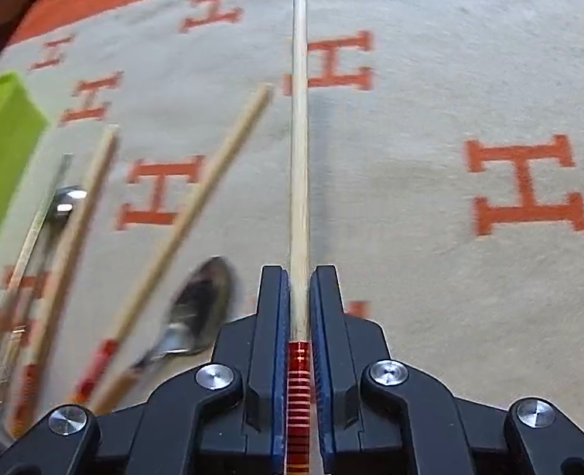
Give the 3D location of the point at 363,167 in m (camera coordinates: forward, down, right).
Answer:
(0.205, -0.030, 0.031)

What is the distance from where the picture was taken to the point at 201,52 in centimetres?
28.2

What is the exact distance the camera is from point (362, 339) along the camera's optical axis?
9.6cm

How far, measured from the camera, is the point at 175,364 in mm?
194

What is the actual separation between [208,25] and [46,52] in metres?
0.19

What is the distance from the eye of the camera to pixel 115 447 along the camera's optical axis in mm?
71

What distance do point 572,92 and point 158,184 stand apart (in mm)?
211

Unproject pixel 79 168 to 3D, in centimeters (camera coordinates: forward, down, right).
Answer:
(27.4, -4.0, -13.3)

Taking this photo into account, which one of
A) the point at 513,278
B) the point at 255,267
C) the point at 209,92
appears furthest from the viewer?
the point at 209,92

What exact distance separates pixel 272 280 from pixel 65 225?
192 mm

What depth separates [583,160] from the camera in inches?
6.63

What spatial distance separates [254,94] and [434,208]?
0.12m

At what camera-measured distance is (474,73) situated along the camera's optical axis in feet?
0.67

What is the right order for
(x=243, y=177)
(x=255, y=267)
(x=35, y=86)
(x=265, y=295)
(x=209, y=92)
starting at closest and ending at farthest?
(x=265, y=295)
(x=255, y=267)
(x=243, y=177)
(x=209, y=92)
(x=35, y=86)

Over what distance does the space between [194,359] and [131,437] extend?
12.1 centimetres

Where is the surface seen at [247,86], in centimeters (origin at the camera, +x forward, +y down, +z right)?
(25.3, -8.3, -2.5)

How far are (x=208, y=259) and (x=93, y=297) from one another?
0.225 ft

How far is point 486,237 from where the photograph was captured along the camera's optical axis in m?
0.17

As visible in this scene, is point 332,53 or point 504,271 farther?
point 332,53

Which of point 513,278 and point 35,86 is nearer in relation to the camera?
point 513,278

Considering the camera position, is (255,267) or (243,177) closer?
(255,267)

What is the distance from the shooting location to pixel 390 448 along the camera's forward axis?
2.86 inches

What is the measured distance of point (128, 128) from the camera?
27.4 centimetres
